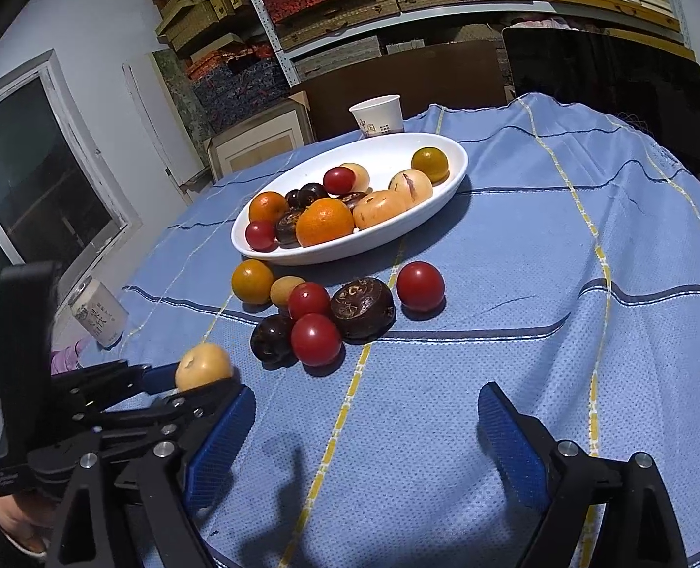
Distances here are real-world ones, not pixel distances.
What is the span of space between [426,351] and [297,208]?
0.20 metres

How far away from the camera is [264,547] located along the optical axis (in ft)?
0.35

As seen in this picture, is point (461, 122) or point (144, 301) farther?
point (461, 122)

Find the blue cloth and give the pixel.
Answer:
(587,263)

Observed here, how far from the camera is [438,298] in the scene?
0.17 m

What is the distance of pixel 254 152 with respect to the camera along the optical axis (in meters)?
1.33

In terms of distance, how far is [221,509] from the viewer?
127mm

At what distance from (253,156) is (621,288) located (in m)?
1.52

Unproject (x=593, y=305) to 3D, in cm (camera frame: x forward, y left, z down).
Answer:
(11.6, -12.2, 0.9)

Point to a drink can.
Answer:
(99, 315)

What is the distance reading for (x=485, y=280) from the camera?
0.604 feet

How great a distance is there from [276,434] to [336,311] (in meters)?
0.08

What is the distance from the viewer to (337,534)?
10.4cm

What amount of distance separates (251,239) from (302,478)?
21.5 centimetres

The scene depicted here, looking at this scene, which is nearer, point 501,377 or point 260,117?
point 501,377

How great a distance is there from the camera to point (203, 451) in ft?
0.23

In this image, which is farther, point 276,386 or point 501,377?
point 276,386

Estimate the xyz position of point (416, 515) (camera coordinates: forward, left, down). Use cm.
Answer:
(10.1, -2.8, 10.0)

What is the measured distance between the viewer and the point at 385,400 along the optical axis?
0.495 ft
